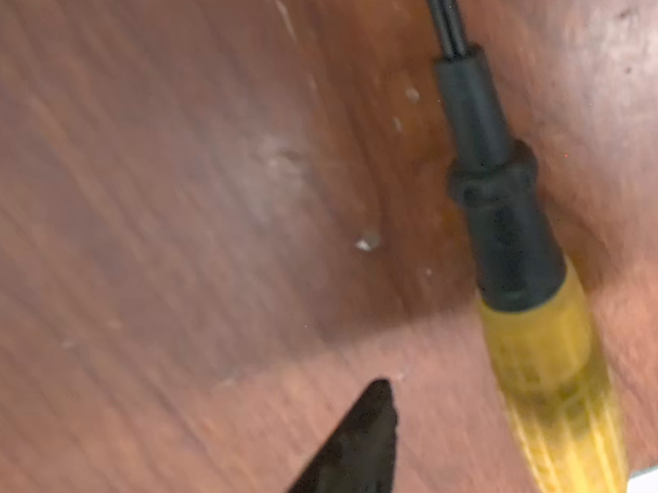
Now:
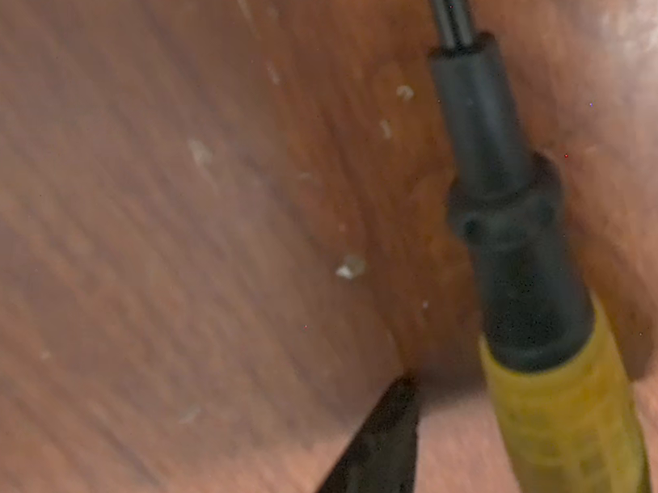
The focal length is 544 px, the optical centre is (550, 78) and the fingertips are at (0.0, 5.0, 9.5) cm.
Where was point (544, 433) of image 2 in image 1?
[527, 362]
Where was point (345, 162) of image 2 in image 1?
[365, 152]
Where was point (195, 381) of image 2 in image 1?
[236, 346]
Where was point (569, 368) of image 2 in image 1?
[546, 307]
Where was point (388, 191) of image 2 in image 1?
[399, 175]
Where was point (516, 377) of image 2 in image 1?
[503, 315]
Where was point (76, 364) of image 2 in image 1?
[139, 333]
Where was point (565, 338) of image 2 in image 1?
[542, 282]
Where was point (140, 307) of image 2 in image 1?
[195, 279]
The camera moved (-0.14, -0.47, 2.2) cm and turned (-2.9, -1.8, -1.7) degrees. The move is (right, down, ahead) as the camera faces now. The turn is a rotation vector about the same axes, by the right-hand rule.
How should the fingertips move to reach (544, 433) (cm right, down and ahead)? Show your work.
Match in image 1: (527, 362)
Lens distortion: small
With the camera's turn undone = (527, 362) rotated by (2.9, 1.8, 1.7) degrees = (537, 327)
Parallax in y = 327 - 433 = -106 px
Pixels from centre = 327 - 78 = 249 px
Depth = (focal length × move down - pixels from centre × move ahead) / parallax = (544 × (-0.47) - 249 × 2.2) / (-106) = (-255.68 - 547.8) / (-106) = -803.48 / (-106) = 7.6 cm
Right of the camera ≈ -0.1 cm
Down from the camera ≈ 4.6 cm
From the fingertips = (right, down, depth) - fingertips = (-0.1, 4.6, 7.6) - (0.0, 5.0, 9.5) = (-0.1, -0.4, -1.9) cm
Between the fingers? maybe
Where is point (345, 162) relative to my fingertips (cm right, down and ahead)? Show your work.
Match in image 1: (365, 152)
Lens distortion: small
With the camera's turn undone = (365, 152) rotated by (2.9, 1.8, 1.7) degrees = (383, 118)
Parallax in y = 118 - 162 = -44 px
Pixels from centre = 118 - 78 = 40 px
Depth = (focal length × move down - pixels from centre × move ahead) / parallax = (544 × (-0.47) - 40 × 2.2) / (-44) = (-255.68 - 88) / (-44) = -343.68 / (-44) = 7.8 cm
Right of the camera = (x - centre x) × depth / focal length = (345 - 550) × 7.8 / 544 = -2.9 cm
Down from the camera = (y - centre y) × depth / focal length = (162 - 78) × 7.8 / 544 = 1.2 cm
From the fingertips = (right, down, depth) - fingertips = (-2.9, 1.2, 7.8) - (0.0, 5.0, 9.5) = (-2.9, -3.8, -1.7) cm
Between the fingers? no
